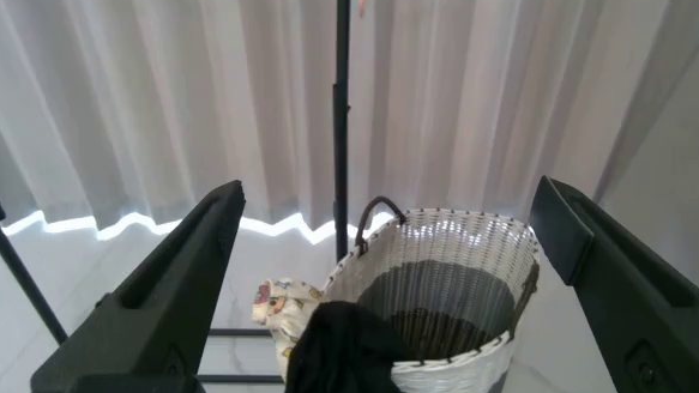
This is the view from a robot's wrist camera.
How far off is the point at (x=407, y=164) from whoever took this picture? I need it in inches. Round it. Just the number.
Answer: 48
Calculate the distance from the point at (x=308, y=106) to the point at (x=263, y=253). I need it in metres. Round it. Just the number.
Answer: 0.53
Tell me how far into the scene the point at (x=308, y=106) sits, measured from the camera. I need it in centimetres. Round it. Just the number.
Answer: 111
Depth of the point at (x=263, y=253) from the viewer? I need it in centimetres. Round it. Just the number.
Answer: 133
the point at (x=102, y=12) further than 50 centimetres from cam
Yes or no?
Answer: Yes
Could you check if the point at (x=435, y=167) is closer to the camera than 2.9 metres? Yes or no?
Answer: Yes
